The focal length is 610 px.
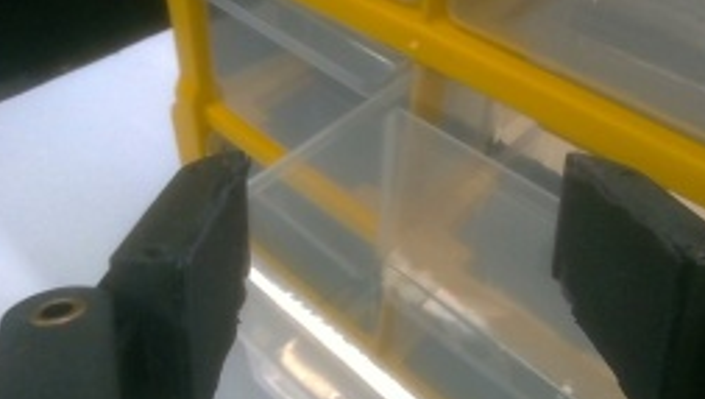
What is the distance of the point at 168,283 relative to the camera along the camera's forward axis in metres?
0.070

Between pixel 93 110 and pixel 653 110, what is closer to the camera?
pixel 653 110

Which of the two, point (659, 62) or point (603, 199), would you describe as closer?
point (603, 199)

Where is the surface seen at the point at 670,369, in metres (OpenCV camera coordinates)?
(0.039, 0.021, 0.076)

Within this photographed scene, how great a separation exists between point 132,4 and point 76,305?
1.741 feet

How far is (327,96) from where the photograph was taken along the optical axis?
0.802 ft

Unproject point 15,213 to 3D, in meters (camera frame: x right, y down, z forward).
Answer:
(-0.224, 0.009, 0.402)

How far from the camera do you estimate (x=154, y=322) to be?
2.82 inches

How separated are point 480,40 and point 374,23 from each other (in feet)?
0.116

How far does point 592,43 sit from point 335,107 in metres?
0.113

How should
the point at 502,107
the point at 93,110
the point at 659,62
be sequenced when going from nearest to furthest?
the point at 659,62 < the point at 502,107 < the point at 93,110

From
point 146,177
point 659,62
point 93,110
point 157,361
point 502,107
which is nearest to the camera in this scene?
point 157,361

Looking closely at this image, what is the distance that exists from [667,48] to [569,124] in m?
0.030

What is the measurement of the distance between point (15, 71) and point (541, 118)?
46.9 centimetres

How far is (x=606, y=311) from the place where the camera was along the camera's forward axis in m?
0.090

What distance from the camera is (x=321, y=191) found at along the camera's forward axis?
17.9 centimetres

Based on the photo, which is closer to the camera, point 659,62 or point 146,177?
point 659,62

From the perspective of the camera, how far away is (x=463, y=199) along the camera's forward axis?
0.607 feet

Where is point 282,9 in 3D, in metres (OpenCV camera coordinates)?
(-0.025, -0.069, 0.216)

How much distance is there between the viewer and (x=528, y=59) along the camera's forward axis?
6.63 inches

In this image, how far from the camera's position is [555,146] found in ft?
0.578

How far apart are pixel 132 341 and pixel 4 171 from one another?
421 mm

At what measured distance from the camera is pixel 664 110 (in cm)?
14.9
